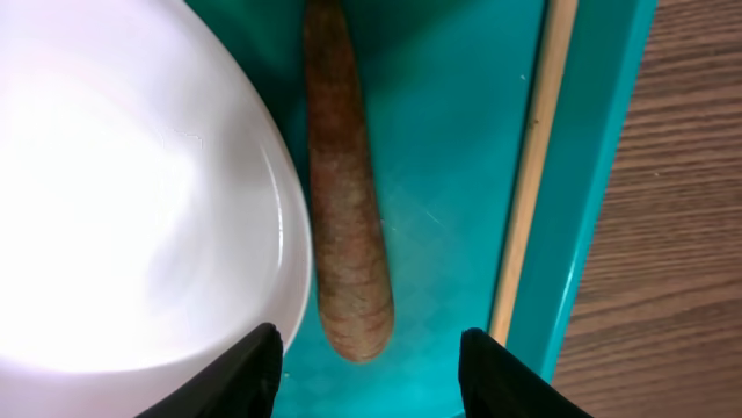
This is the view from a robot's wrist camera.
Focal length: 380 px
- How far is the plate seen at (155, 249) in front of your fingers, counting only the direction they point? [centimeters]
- 4.5 cm
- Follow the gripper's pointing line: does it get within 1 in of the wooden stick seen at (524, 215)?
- No
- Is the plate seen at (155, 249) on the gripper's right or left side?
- Left
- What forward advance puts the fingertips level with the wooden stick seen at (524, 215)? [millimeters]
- 48 mm
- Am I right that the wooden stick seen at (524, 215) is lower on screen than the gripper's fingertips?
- No
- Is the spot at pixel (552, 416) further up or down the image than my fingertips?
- Down
